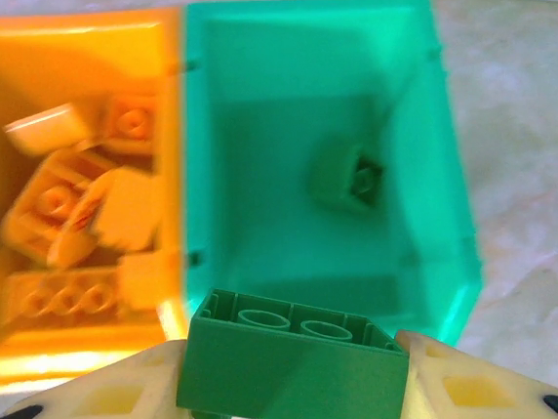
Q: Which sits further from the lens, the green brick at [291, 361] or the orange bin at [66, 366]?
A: The orange bin.
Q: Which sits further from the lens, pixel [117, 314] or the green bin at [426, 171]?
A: Pixel [117, 314].
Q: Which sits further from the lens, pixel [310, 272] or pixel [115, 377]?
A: Pixel [310, 272].
